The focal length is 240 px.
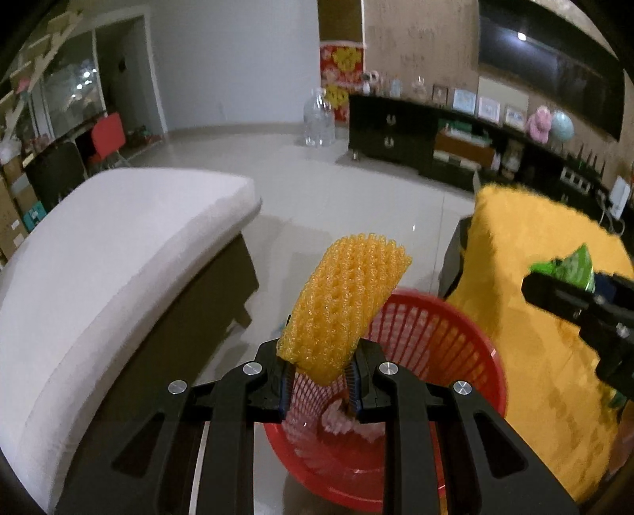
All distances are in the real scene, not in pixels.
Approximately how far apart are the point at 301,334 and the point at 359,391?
29 millimetres

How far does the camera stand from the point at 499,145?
3.376ft

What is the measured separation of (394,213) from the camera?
102.3 centimetres

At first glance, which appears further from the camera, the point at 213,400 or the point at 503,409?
the point at 503,409

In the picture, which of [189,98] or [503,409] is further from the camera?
[189,98]

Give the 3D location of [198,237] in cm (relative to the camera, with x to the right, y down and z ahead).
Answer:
(-17.3, -3.8, 32.8)

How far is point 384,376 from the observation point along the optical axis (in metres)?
0.073

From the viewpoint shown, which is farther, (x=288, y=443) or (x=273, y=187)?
(x=273, y=187)

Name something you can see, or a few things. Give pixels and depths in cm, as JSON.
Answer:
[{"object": "red basket", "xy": [468, 348], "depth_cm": 19.9}]

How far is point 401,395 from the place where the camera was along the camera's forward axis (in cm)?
6.3

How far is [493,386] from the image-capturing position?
152mm

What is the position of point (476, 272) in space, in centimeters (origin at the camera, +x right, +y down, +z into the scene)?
(24.9, 1.4, 32.6)

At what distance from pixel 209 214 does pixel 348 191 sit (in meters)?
0.920

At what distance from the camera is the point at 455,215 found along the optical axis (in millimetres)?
1012

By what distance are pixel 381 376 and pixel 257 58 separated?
2.390 meters

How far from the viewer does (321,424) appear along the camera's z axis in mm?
276

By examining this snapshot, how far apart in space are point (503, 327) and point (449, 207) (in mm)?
1022

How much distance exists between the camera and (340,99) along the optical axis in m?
1.523
